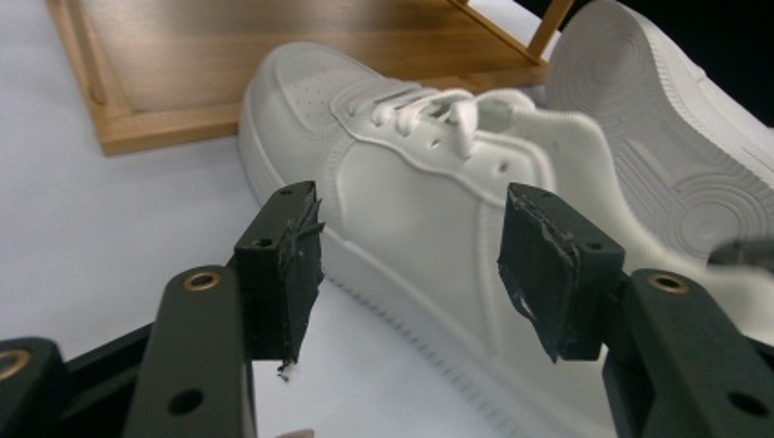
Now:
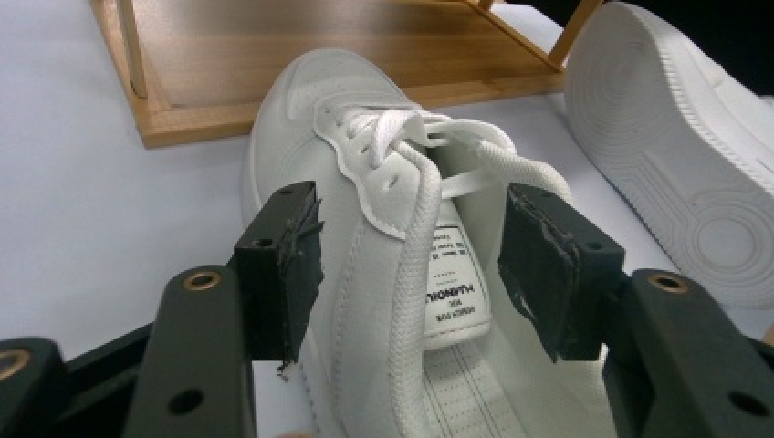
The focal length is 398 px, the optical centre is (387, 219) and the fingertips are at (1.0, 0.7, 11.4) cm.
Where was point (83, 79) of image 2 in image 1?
[38, 84]
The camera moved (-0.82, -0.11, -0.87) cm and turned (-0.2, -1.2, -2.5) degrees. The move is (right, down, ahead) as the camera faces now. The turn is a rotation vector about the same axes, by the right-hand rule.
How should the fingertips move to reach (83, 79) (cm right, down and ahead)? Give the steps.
Match in image 1: (38, 84)
Lens distortion: small
Without the rotation = (38, 84) rotated by (0.2, 1.2, 2.5) degrees = (58, 70)
Parallax in x = 58 - 83 = -25 px
Pixels from centre = 58 - 387 = -329 px
Depth = (focal length * move right - pixels from centre * move ahead) / parallax = (398 * (-0.82) - (-329) * (-0.87)) / (-25) = (-326.36 - 286.23) / (-25) = -612.59 / (-25) = 24.5 cm
Right of the camera ~ -19.0 cm
Down from the camera ~ -8.7 cm
Offset = (right, down, depth) - fingertips = (-19.0, -8.7, 24.5) - (1.0, 0.7, 11.4) = (-20.0, -9.4, 13.1) cm
If I closed now, would that point be between the fingertips? no
